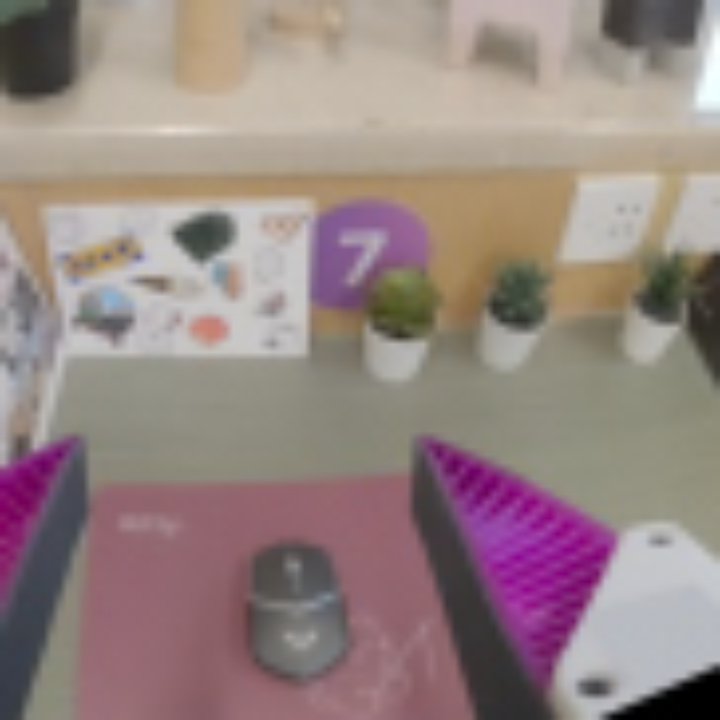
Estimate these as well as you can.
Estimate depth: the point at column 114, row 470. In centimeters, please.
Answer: 51.4 centimeters
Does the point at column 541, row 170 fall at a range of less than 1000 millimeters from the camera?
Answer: yep
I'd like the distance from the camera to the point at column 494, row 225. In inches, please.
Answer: 22.5 inches
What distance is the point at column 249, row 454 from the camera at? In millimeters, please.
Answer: 543 millimeters
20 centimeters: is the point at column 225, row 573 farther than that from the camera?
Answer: yep
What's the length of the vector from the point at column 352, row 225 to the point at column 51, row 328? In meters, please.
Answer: 0.270 meters
